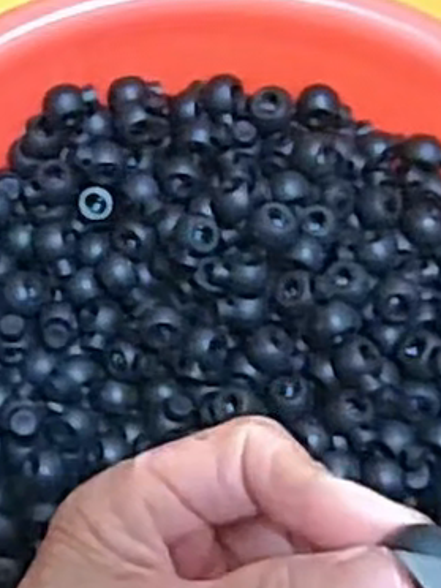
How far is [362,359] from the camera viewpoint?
16.19 inches

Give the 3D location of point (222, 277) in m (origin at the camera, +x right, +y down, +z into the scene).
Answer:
(0.000, -0.007, 0.419)

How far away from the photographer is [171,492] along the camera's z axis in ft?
0.834

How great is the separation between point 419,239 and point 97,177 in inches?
5.11

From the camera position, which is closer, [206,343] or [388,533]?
[388,533]

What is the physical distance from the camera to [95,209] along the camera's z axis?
0.431m

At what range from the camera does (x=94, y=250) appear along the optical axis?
1.411ft

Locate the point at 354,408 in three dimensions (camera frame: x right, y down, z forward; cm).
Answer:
(5.0, 4.3, 41.3)

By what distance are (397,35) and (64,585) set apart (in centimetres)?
28.0

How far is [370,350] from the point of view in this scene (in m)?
0.418

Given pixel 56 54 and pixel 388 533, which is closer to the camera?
pixel 388 533

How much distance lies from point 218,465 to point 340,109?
0.759 feet

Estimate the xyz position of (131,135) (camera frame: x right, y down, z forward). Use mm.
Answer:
(-36, -64, 430)

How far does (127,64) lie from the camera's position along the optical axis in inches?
17.13

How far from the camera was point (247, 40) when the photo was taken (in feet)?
1.445

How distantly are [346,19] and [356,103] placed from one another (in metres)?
0.035

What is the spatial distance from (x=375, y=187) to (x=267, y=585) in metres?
0.242

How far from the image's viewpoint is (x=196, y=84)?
443 millimetres

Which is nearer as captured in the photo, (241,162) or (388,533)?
(388,533)

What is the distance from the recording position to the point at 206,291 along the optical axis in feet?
1.379

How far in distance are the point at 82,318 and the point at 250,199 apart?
0.267ft
